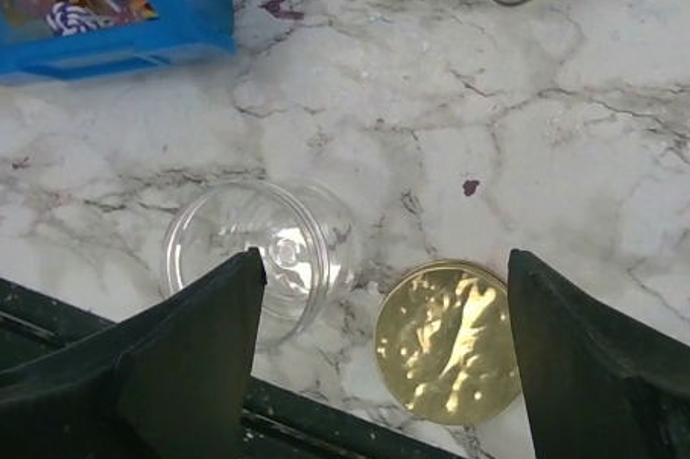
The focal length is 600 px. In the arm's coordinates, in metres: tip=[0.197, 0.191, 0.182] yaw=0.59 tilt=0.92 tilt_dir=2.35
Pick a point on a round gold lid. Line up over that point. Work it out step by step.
Round gold lid: pixel (447, 344)
Where the gripper would land: (475, 234)
Offset right in the image ≈ -0.013 m
Offset up in the image ≈ -0.056 m
Image right, in the arm's axes = (cos(yaw), sin(yaw)) = (cos(0.59), sin(0.59)) = (0.831, 0.556)
Image up, in the arm's axes = (-sin(yaw), cos(yaw)) = (-0.556, 0.831)
Move = offset right × image right + offset up × image up = -0.013 × (0.831, 0.556) + (-0.056) × (-0.556, 0.831) = (0.020, -0.054) m
Target = tip + move = (0.197, 0.191) + (0.020, -0.054) = (0.217, 0.137) m
Length of the move = √(0.020² + (-0.054)²) = 0.058 m
Lined up to begin with (within 0.02 m)? 0.058 ≥ 0.02, so no
